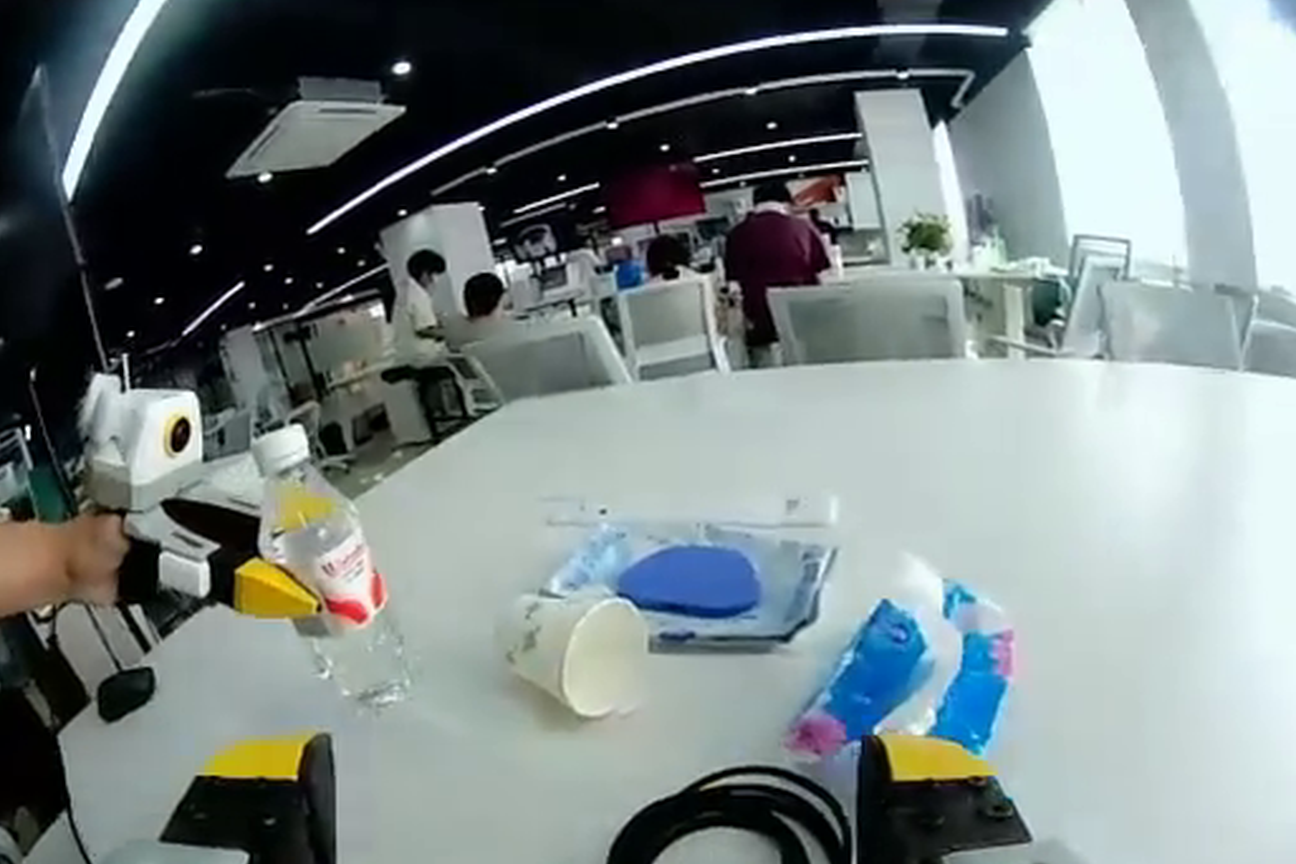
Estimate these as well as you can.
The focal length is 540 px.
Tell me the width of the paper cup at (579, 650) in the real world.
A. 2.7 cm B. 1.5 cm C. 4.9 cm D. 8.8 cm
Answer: D. 8.8 cm
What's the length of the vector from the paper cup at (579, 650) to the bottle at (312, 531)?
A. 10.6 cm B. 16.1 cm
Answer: B. 16.1 cm
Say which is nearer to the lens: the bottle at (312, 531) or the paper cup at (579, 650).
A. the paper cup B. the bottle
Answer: B. the bottle
